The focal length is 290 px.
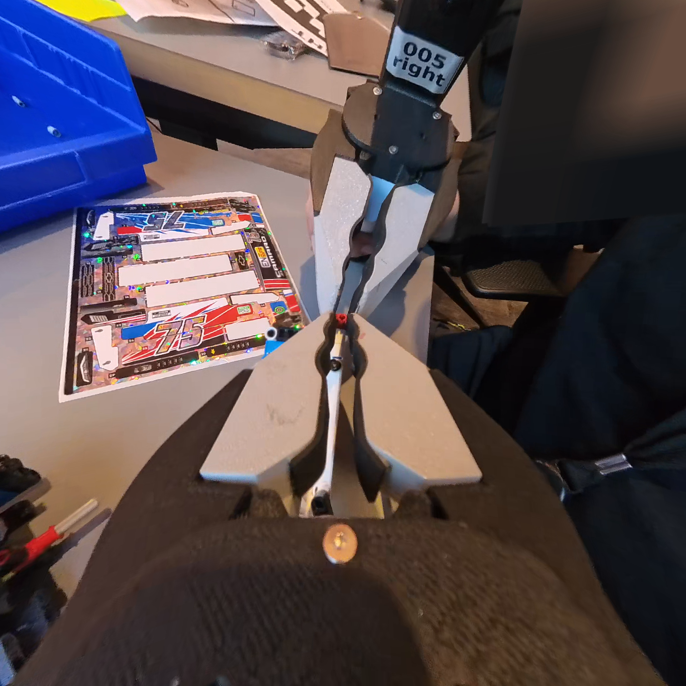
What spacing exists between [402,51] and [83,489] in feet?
0.943

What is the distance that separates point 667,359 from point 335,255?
0.618ft

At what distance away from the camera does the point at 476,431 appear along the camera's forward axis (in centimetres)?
7.4

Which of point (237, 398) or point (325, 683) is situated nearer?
point (325, 683)

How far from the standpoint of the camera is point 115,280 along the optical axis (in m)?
0.223

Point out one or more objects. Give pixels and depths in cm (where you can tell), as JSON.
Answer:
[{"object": "blue bin", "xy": [63, 111], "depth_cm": 29.9}, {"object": "glittery sticker sheet", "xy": [174, 289], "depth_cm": 22.8}, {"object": "long white beam", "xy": [331, 404]}]

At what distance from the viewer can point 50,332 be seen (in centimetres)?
19.0

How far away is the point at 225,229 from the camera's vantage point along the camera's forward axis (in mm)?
277

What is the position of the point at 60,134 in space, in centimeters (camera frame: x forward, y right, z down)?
(30.7, -30.0, -22.2)

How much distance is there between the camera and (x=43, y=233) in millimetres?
235

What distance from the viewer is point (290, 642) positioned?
0.040 m

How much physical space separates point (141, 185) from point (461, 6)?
304mm

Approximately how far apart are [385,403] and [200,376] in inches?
6.04

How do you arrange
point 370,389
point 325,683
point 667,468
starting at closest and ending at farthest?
point 325,683 < point 370,389 < point 667,468

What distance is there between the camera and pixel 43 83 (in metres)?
0.289

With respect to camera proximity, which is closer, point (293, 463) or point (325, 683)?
point (325, 683)

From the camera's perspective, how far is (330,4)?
0.493 meters

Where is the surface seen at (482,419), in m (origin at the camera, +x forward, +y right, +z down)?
(0.078, 0.038, 0.021)
